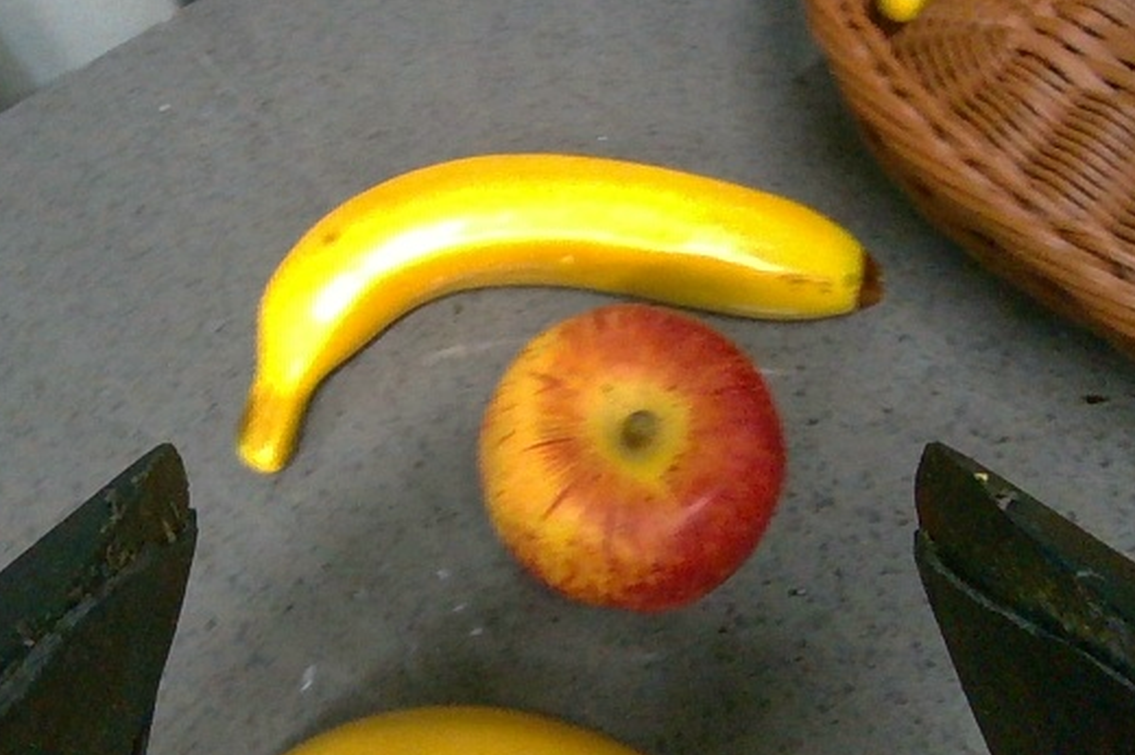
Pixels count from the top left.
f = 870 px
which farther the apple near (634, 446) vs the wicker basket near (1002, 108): wicker basket
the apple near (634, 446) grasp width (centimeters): 6.5
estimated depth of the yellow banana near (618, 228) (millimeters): 254
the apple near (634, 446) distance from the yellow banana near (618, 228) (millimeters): 83
